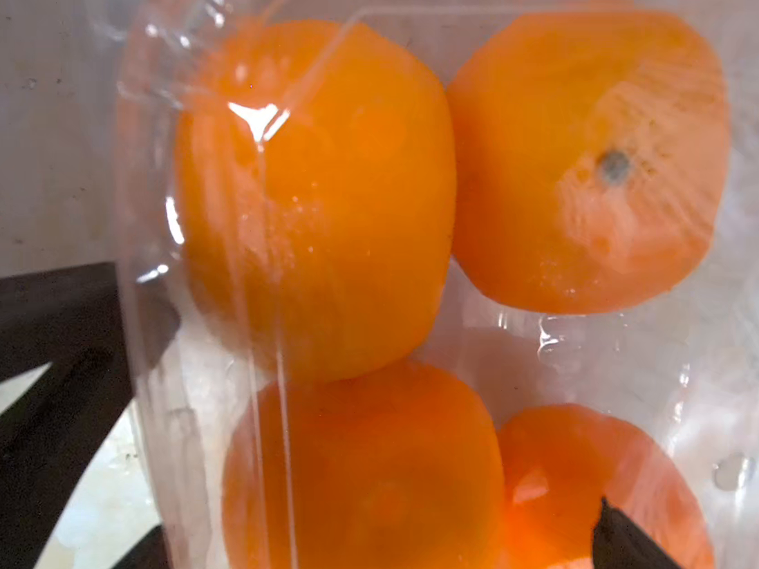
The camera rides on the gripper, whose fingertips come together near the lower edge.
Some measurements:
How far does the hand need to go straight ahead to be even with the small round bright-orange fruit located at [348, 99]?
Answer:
2.7 cm
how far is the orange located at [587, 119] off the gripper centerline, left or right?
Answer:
right 4.0 cm
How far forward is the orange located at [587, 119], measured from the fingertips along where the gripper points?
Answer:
3.1 cm
